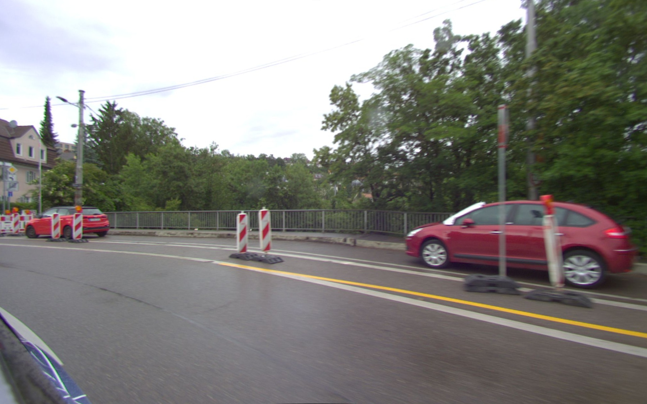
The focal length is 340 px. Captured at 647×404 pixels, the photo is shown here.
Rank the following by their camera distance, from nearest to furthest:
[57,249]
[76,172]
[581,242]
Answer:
[581,242] → [57,249] → [76,172]

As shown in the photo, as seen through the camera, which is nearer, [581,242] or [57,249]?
[581,242]

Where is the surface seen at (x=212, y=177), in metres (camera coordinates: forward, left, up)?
(44.44, 14.02, 3.00)

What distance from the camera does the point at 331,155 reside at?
14.1 metres

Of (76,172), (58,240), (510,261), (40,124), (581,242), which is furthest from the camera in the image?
(40,124)

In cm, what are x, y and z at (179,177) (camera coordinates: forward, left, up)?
(3857, 1593, 257)

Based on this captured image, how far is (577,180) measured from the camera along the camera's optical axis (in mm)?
9296

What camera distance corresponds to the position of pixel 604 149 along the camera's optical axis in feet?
27.1

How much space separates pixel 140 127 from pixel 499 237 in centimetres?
7333

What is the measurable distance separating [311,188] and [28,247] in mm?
36266

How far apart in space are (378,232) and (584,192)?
7454 mm

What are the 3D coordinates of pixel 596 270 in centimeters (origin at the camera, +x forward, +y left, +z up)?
(547, -453, -110)

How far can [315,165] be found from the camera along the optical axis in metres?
14.2

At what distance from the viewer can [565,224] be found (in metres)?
5.81

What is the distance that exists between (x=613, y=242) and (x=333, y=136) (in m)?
11.0

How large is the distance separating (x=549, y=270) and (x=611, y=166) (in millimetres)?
5130

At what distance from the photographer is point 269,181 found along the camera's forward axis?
136 ft

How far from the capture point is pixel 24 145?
40.3m

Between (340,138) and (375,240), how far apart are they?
407 centimetres

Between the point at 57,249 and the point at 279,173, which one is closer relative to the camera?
the point at 57,249

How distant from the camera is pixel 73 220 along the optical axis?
1347 centimetres

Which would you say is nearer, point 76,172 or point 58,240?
point 58,240

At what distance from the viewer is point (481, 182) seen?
1155 cm
